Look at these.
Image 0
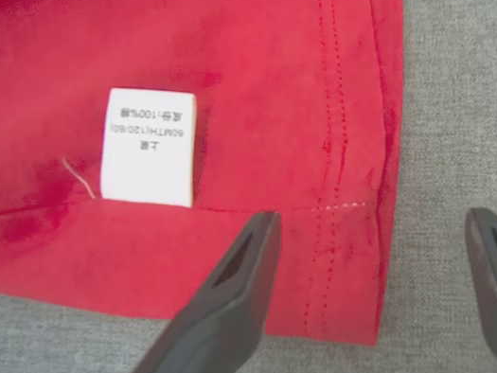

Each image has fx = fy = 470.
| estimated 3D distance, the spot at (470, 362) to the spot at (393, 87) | 85 mm |
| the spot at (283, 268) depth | 129 mm |
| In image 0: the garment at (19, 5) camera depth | 171 mm |
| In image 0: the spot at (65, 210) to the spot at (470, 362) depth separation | 48 mm |
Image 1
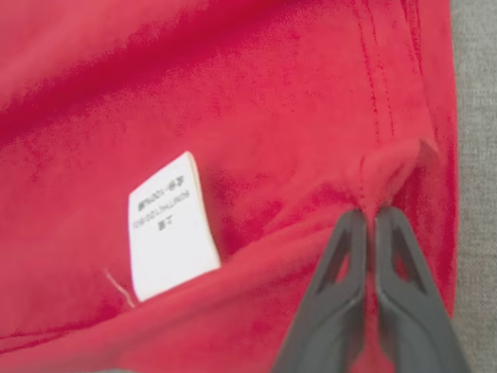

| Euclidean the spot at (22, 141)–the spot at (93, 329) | 67 mm |
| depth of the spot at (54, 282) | 151 mm |
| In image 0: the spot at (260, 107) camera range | 150 mm |
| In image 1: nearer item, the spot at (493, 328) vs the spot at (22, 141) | The spot at (493, 328) |
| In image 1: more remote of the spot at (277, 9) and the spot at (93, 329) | The spot at (277, 9) |
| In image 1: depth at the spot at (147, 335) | 136 mm |
